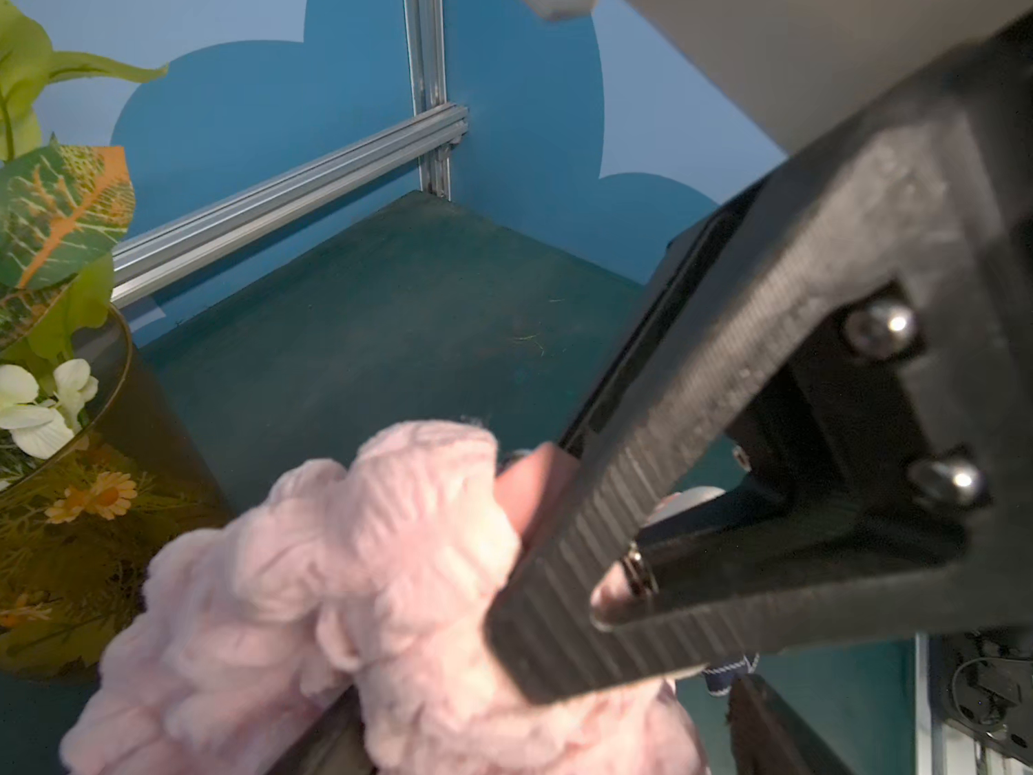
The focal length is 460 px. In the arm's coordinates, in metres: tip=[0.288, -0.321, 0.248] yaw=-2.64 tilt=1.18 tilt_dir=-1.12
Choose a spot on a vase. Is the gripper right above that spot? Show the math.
Vase: pixel (51, 551)
Spot straight below the gripper: (558, 684)
Error right in the image ≈ -0.213 m
Error up in the image ≈ 0.069 m
Image right, in the arm's axes = (cos(yaw), sin(yaw)) = (cos(-2.64), sin(-2.64)) = (-0.877, -0.481)
Image up, in the arm's axes = (-sin(yaw), cos(yaw)) = (0.481, -0.877)
Move = error right × image right + error up × image up = -0.213 × (-0.877, -0.481) + 0.069 × (0.481, -0.877) = (0.220, 0.042) m
New position = tip + move = (0.288, -0.321) + (0.220, 0.042) = (0.508, -0.279) m
Length of the move = √(0.220² + 0.042²) = 0.224 m
Lined up (within 0.02 m)? 0.224 ≥ 0.02, so no
